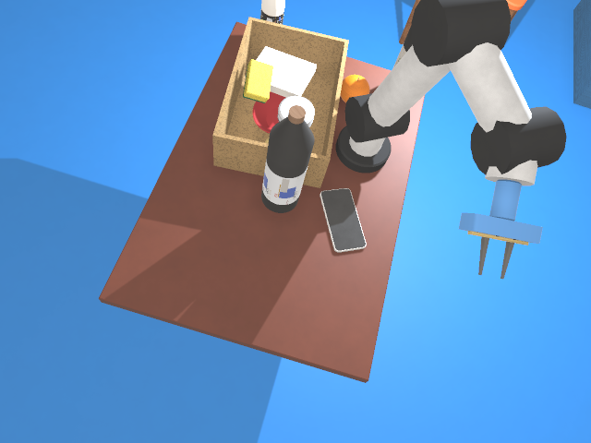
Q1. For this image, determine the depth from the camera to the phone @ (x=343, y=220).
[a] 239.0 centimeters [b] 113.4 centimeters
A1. b

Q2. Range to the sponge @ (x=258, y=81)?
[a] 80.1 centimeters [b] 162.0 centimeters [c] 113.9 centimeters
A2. c

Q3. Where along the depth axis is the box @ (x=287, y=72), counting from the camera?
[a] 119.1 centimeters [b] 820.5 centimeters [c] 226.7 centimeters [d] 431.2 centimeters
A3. a

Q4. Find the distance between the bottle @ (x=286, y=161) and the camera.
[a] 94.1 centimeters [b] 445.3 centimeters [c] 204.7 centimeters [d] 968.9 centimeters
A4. a

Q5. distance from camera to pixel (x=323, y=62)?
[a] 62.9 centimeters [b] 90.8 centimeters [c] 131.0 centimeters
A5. c

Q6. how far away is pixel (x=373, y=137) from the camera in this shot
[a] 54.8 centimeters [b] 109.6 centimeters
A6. b

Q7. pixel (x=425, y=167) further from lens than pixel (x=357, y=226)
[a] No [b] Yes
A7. b

